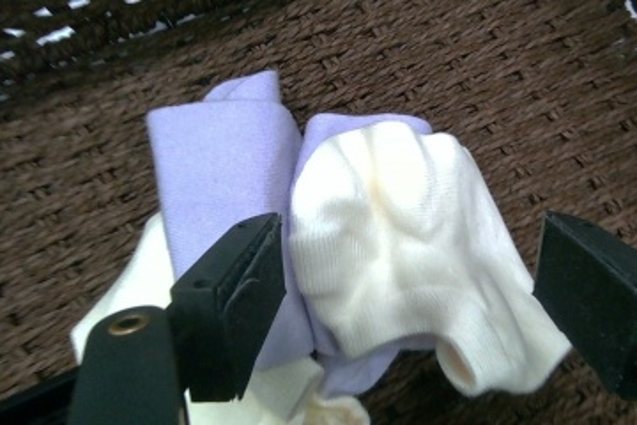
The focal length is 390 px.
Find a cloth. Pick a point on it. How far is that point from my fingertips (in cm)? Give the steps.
Where the fingertips would meet: pixel (406, 238), depth ≈ 11.4 cm
Cloth: pixel (411, 270), depth ≈ 12.6 cm
Forward = object depth - fingertip depth = 12.6 - 11.4 = 1.2 cm
Right of the fingertips ≈ 0.3 cm
Down from the fingertips ≈ 1.1 cm
Distance = sqrt(forward^2 + right^2 + down^2) = sqrt(1.2^2 + 0.3^2 + 1.1^2) = 1.7 cm
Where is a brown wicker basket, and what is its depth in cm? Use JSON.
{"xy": [538, 77], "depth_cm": 17.5}
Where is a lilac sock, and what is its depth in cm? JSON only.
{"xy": [225, 139], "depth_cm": 11.8}
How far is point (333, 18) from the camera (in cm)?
17.0
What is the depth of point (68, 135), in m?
0.151
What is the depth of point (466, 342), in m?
0.122
